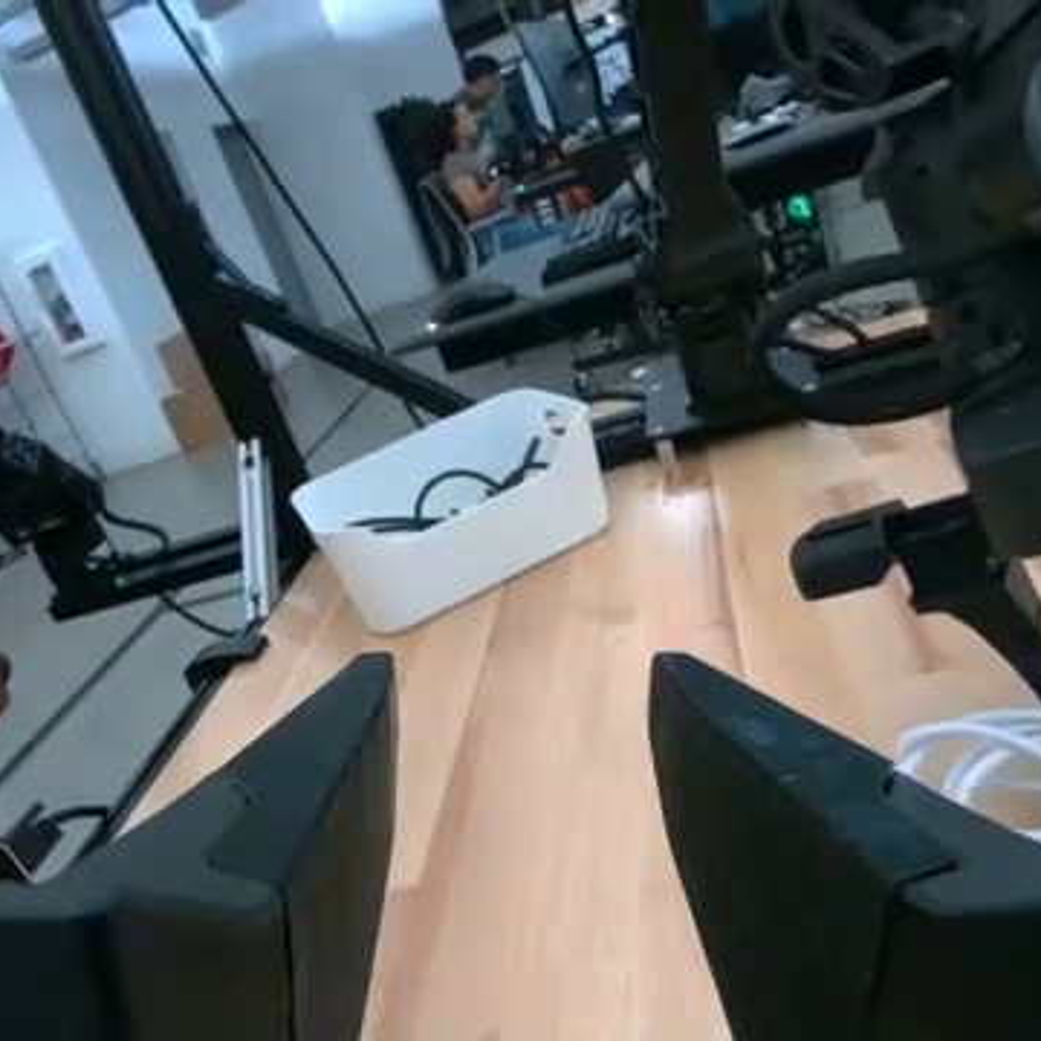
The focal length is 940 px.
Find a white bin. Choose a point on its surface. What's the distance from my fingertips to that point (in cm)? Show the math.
Where the fingertips would meet: pixel (536, 686), depth ≈ 10.9 cm
White bin: pixel (412, 573), depth ≈ 58.0 cm
Ahead = object depth − fingertip depth = 58.0 − 10.9 = 47.1 cm
Right of the fingertips ≈ -3.1 cm
Down from the fingertips ≈ 1.1 cm
Distance = √(ahead² + right² + down²) = √(47.1² + (-3.1)² + 1.1²) = 47.2 cm
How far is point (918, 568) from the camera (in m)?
0.307
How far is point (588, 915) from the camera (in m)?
0.336
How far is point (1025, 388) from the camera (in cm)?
25.1
